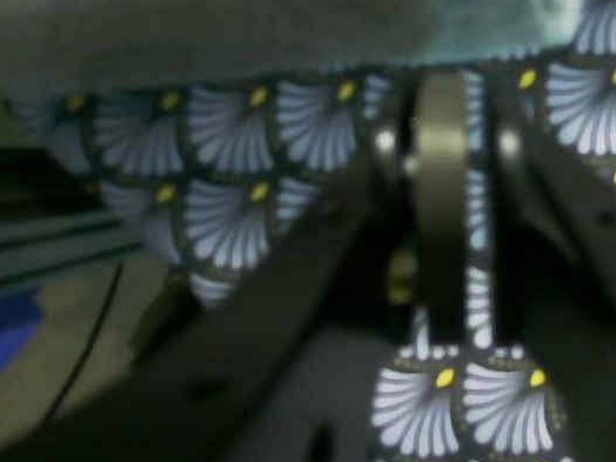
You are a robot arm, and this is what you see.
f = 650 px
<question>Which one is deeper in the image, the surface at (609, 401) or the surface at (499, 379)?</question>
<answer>The surface at (499, 379).</answer>
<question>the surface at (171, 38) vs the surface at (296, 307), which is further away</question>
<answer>The surface at (171, 38).</answer>
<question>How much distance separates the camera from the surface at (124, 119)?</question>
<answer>208 mm.</answer>
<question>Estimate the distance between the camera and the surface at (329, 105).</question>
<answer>188 mm.</answer>
